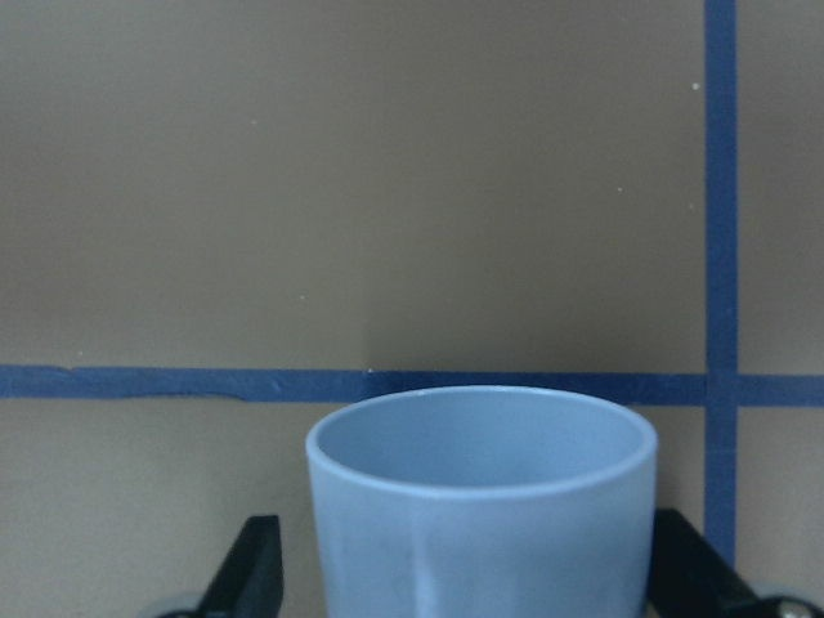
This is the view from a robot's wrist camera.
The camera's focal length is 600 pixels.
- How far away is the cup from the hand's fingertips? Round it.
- 5 cm, roughly.
